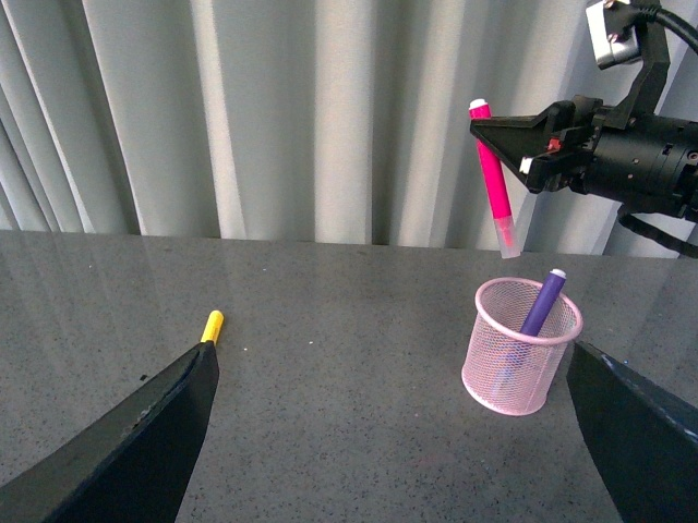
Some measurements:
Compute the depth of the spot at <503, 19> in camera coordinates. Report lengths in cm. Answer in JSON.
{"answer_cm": 54.0}
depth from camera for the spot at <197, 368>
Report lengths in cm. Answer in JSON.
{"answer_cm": 8.8}
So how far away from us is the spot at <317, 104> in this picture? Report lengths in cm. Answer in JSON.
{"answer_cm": 56.8}
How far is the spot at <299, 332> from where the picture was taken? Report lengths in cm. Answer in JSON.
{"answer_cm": 48.4}
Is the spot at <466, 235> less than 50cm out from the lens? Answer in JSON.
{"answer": false}
